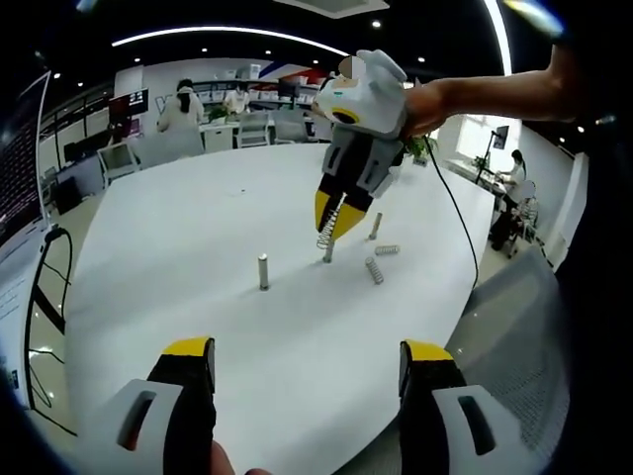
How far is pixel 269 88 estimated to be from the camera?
174.85 inches

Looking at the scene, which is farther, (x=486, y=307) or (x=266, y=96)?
(x=266, y=96)

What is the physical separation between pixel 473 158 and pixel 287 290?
5644 mm

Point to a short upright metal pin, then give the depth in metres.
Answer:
(326, 255), 0.347 metres

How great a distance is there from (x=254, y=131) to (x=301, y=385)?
3184 mm

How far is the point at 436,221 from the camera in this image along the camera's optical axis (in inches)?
21.97

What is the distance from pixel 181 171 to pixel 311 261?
2.319 feet

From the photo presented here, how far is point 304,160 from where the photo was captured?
0.893 meters

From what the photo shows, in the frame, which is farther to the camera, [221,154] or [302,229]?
[221,154]

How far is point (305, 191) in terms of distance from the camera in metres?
0.591

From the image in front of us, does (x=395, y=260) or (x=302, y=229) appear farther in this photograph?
(x=302, y=229)

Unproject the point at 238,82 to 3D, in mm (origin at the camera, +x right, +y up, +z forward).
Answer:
(-1877, 4247, 3944)

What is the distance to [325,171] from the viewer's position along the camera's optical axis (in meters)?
0.232

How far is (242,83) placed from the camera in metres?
4.016

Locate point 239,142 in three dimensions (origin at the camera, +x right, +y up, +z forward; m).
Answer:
(-1.022, 1.481, 2.607)

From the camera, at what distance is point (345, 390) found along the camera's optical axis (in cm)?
18.6

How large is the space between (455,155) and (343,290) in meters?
5.646

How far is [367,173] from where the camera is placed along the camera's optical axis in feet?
0.659
